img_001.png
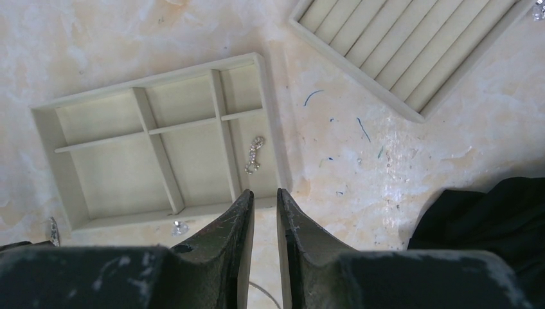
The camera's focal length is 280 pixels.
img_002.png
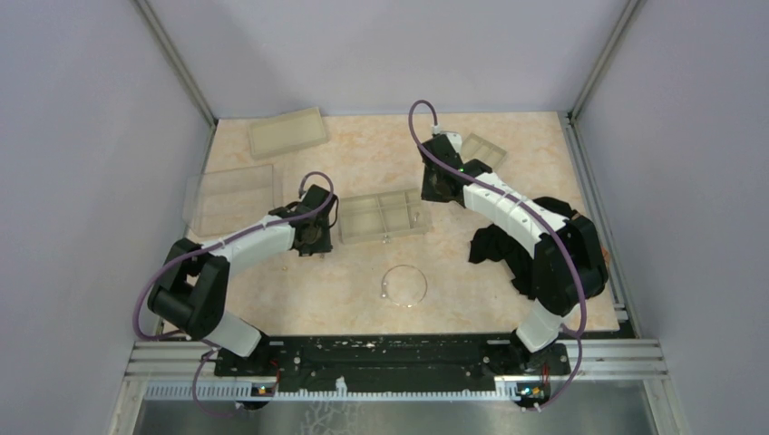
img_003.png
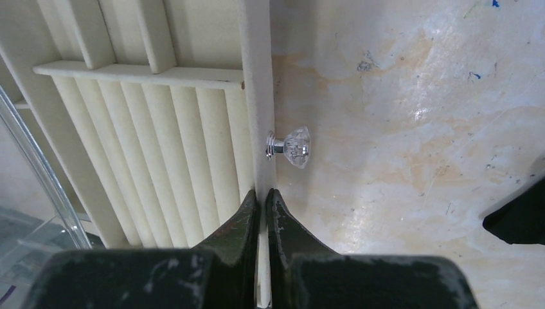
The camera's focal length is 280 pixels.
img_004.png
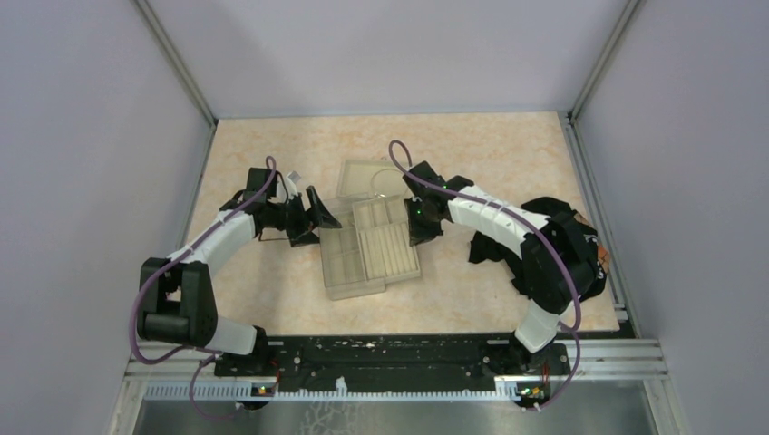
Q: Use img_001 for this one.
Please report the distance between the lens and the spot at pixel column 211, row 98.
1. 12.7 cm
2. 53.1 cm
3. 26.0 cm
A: 3
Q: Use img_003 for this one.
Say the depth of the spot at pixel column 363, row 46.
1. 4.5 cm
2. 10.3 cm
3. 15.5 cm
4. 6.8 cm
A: 3
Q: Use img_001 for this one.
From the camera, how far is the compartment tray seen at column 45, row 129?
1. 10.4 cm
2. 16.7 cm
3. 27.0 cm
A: 3
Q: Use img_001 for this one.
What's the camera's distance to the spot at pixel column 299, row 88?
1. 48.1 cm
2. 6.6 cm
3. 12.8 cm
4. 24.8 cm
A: 4
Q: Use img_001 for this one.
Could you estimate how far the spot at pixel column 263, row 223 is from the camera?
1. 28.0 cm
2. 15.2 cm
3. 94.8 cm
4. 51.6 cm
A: 1
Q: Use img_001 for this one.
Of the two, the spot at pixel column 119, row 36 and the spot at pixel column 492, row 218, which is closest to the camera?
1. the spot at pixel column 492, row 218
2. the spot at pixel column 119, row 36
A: 1
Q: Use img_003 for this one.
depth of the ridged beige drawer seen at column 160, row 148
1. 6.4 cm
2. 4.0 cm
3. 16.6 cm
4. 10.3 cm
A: 3
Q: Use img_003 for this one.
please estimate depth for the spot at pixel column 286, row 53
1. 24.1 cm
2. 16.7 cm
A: 2
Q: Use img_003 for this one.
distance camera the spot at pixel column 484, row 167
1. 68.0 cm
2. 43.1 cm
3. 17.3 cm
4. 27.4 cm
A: 3
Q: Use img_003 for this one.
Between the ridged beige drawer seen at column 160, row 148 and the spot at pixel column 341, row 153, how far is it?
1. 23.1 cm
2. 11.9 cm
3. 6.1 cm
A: 2
